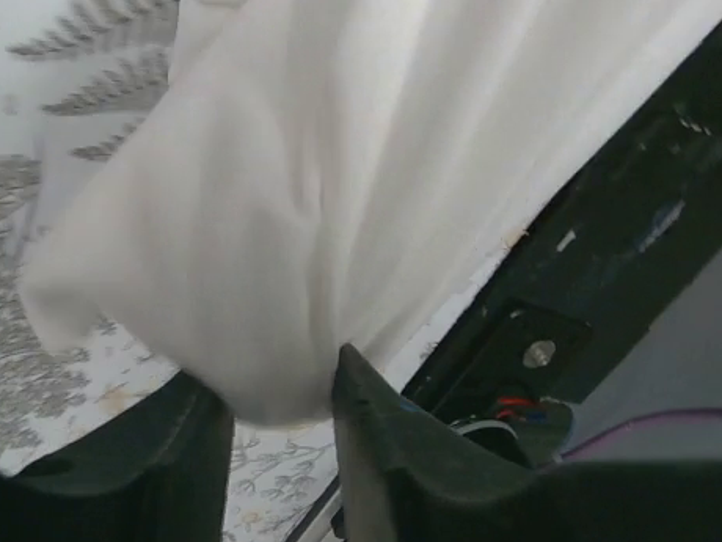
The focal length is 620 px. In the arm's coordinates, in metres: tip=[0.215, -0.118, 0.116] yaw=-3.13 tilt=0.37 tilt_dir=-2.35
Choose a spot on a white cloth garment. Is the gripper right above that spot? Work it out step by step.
White cloth garment: pixel (402, 68)
Spot straight below the gripper: (281, 353)
Offset right in the picture ≈ 0.041 m
Offset up in the picture ≈ 0.055 m
Picture right, in the arm's axes = (cos(yaw), sin(yaw)) = (cos(-3.13), sin(-3.13)) = (-1.000, -0.012)
Picture up, in the arm's axes = (-sin(yaw), cos(yaw)) = (0.012, -1.000)
Move = offset right · picture right + offset up · picture up = 0.041 · (-1.000, -0.012) + 0.055 · (0.012, -1.000) = (-0.040, -0.055) m
New position = tip + move = (0.215, -0.118) + (-0.040, -0.055) = (0.175, -0.173) m
Length of the move = √((-0.040)² + (-0.055)²) = 0.068 m
Lined up (within 0.02 m)? 0.068 ≥ 0.02, so no
